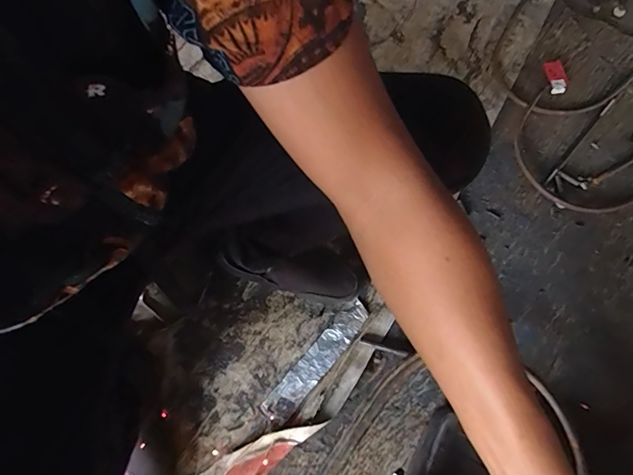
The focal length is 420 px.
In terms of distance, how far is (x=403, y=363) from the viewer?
2.073 ft

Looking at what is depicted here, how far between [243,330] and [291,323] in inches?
3.35

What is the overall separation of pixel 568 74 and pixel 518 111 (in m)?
0.17

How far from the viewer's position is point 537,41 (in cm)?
97.2

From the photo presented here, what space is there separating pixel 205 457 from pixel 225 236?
350 millimetres

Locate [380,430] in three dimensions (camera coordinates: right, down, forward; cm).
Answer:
(10.3, 31.2, 67.0)

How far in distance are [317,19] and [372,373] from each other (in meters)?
0.59

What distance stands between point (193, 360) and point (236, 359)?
74 mm

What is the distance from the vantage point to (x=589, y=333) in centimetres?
72.6

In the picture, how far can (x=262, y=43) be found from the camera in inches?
8.49

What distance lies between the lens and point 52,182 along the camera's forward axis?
0.813 ft

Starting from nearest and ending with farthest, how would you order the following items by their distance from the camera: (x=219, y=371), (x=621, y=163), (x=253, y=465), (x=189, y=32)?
1. (x=189, y=32)
2. (x=253, y=465)
3. (x=219, y=371)
4. (x=621, y=163)

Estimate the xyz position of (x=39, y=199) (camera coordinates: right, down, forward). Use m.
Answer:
(-0.164, -0.022, 0.246)

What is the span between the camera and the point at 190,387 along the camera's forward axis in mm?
694

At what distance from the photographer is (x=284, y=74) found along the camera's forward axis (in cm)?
22.5

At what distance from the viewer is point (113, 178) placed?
0.947 feet

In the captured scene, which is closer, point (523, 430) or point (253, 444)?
point (523, 430)

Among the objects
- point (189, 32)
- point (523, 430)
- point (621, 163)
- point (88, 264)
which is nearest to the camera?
point (189, 32)

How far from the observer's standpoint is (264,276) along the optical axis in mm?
695

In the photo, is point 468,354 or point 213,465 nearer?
point 468,354

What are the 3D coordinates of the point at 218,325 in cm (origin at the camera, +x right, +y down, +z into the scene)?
(-17.3, 15.6, 73.4)

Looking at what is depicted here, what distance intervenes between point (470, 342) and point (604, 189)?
0.73 m
